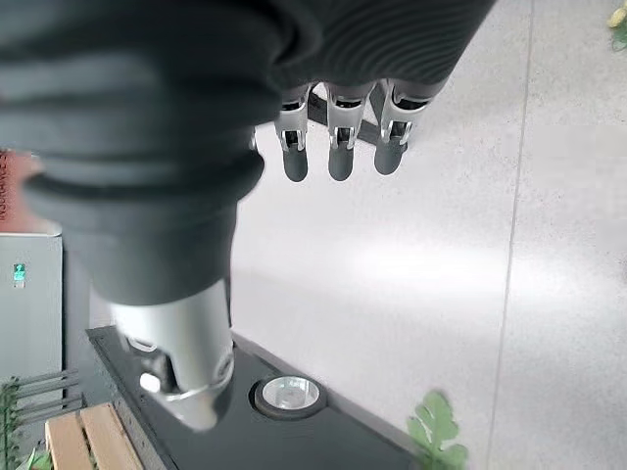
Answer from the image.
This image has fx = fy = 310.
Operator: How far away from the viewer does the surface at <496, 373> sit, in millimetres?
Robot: Approx. 519 mm.
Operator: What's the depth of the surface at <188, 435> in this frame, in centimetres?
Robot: Approx. 55.7 cm.
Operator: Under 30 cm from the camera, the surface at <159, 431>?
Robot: Nope.
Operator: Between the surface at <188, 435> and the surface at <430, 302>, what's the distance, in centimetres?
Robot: Approx. 50.6 cm.
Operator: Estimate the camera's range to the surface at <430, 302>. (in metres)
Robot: Approx. 0.590 m.
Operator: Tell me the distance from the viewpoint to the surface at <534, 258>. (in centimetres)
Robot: Approx. 48.7 cm.
